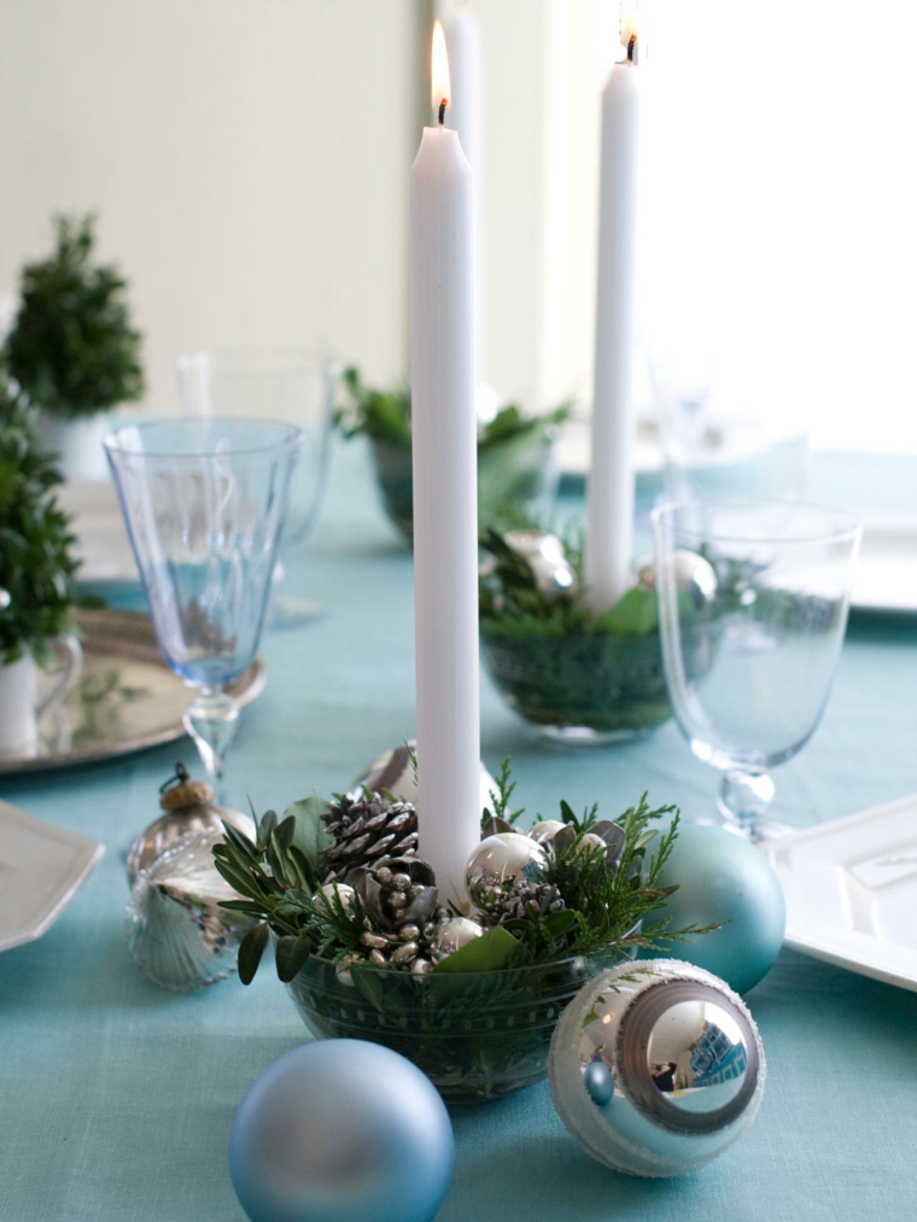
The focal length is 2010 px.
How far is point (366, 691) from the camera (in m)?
1.18
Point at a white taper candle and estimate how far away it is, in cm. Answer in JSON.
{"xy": [442, 493], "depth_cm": 70.3}
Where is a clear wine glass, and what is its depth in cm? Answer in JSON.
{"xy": [204, 551], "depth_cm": 93.1}
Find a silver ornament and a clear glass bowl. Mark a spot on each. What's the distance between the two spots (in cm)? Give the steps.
Silver ornament: at (655, 1066), depth ~ 65.6 cm
Clear glass bowl: at (449, 1017), depth ~ 68.8 cm
Offset across the image ~ 6.8 cm
Depth offset = 68.8 - 65.6 = 3.2 cm
Straight-line distance = sqrt(offset across the image**2 + depth offset**2) = sqrt(6.8**2 + 3.2**2) = 7.5 cm
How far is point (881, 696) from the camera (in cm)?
115.7
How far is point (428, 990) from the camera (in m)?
0.68
